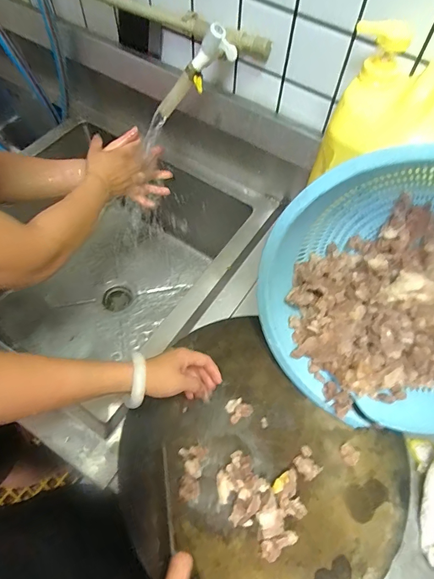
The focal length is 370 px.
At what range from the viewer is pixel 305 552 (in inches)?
17.78

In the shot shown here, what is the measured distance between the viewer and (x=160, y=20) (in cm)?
70.9

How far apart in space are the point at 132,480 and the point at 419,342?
43.4 centimetres

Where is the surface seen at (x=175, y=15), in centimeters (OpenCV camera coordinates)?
(-7.4, -49.0, 68.4)

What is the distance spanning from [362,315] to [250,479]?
0.894 ft

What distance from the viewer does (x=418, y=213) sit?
0.489 m

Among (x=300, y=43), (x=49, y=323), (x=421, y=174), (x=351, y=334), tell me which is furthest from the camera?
(x=49, y=323)

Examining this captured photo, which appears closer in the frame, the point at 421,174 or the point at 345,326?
the point at 421,174

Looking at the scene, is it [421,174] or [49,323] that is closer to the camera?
[421,174]

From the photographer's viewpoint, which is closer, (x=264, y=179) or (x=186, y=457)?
(x=186, y=457)

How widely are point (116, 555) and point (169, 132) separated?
29.72 inches

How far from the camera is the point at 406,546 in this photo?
489 mm

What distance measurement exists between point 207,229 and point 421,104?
855 mm

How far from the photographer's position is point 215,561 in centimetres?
44.5

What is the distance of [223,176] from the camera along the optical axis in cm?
84.3

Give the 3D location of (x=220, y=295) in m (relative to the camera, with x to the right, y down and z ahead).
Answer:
(0.007, 0.012, 0.676)

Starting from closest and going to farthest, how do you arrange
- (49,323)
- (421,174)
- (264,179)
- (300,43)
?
(421,174) < (300,43) < (264,179) < (49,323)

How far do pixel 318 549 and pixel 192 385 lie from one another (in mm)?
257

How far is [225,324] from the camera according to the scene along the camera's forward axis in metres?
0.605

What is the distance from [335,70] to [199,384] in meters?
0.533

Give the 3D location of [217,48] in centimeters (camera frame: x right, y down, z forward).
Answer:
(0.1, -37.7, 59.4)

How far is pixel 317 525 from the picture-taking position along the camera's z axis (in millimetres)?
465

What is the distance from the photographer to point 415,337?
1.659 feet
